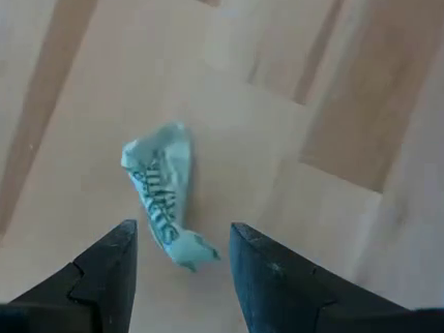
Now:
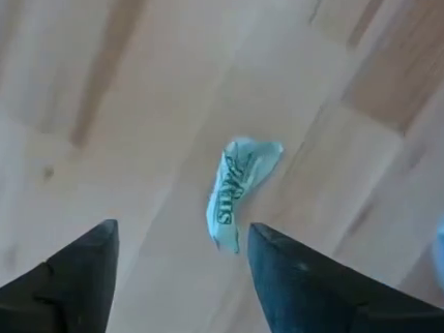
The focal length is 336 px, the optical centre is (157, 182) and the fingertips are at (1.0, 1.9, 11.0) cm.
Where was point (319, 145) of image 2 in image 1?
[285, 210]
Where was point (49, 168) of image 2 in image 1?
out of view
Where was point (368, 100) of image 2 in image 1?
[332, 157]
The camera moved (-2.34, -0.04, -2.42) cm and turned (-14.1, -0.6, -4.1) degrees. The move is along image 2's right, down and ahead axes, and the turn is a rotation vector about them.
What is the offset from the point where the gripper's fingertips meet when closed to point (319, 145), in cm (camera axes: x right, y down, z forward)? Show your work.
In image 1: (285, 210)
Lens distortion: small
Corrected for the turn = (285, 210) rotated by (14.1, 0.6, 4.1) degrees = (291, 136)
Shift in x = 291 - 319 = -28 px
Pixels from centre = 291 - 157 = 134 px
Depth = (focal length * move right - pixels from centre * move ahead) / shift = (336 * (-2.34) - 134 * (-2.42)) / (-28) = (-786.24 - (-324.28)) / (-28) = -461.96 / (-28) = 16.5 cm
Right of the camera = (x - centre x) * depth / focal length = (319 - 157) * 16.5 / 336 = 8.0 cm
Down from the camera = (y - centre y) * depth / focal length = (145 - 182) * 16.5 / 336 = -1.8 cm
Offset = (right, down, depth) - fingertips = (8.0, -1.8, 16.5) - (1.0, 1.9, 11.0) = (7.0, -3.7, 5.5) cm
If I closed now, would that point be between the fingertips? no
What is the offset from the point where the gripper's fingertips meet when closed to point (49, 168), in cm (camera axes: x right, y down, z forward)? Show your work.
In image 1: out of view, so can't triangulate
Depth by eye ~ 15.4 cm
Right of the camera = (x - centre x) * depth / focal length = (49 - 157) * 15.4 / 336 = -5.0 cm
Down from the camera = (y - centre y) * depth / focal length = (168 - 182) * 15.4 / 336 = -0.6 cm
Offset = (right, down, depth) - fingertips = (-5.0, -0.6, 15.4) - (1.0, 1.9, 11.0) = (-6.0, -2.5, 4.4) cm
If I closed now, would that point be between the fingertips? no
